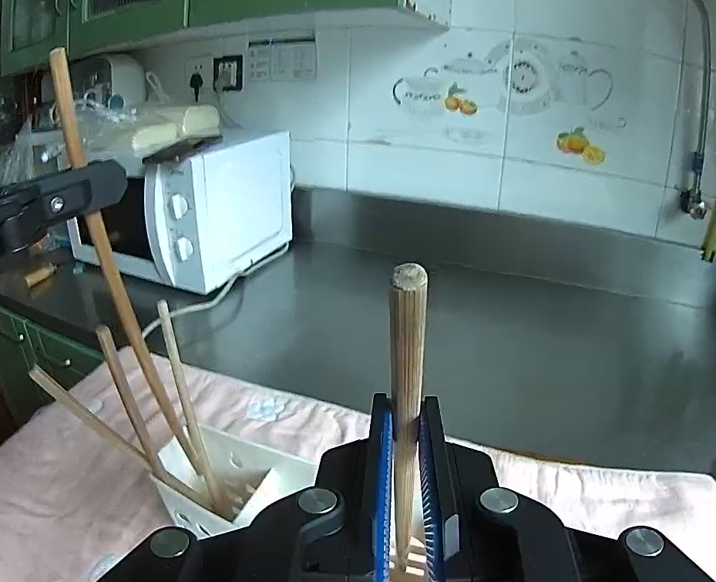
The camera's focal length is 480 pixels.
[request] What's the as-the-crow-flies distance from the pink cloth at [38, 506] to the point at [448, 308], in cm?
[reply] 68.3cm
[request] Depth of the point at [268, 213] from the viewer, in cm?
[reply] 94.2cm
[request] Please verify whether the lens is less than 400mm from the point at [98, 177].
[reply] Yes
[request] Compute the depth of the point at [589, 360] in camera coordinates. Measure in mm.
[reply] 655mm
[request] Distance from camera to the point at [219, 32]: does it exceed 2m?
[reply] No
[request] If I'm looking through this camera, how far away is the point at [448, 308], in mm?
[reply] 806mm
